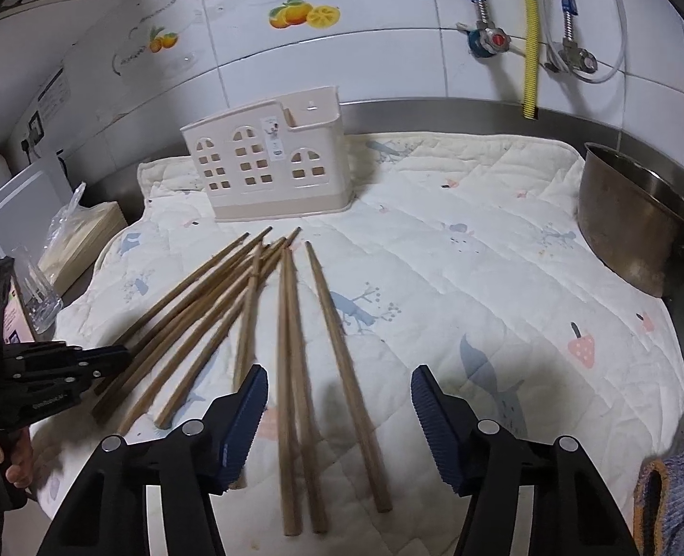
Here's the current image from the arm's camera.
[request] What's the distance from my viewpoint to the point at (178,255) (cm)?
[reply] 33.0
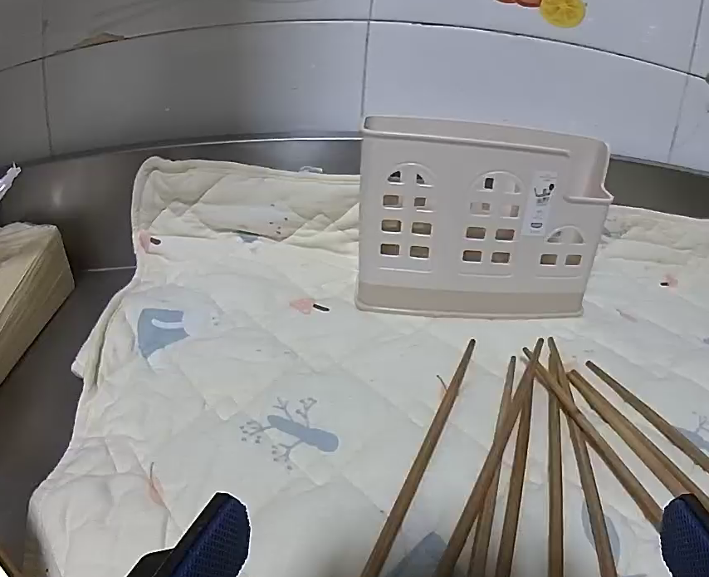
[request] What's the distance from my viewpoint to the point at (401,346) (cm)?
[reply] 36.5
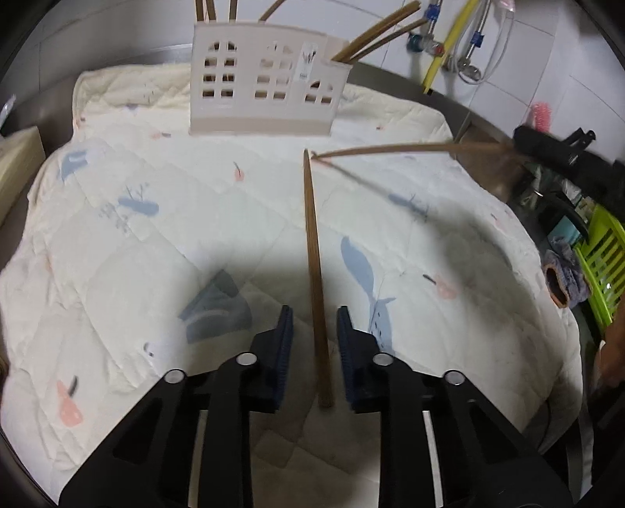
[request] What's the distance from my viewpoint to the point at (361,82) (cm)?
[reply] 35.3
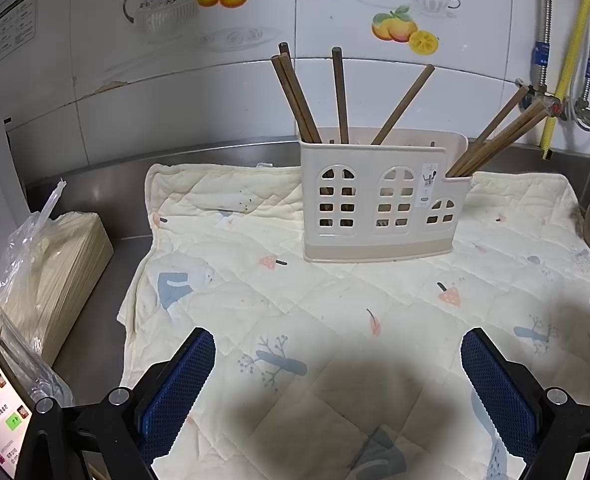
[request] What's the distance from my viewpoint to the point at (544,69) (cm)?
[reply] 30.3
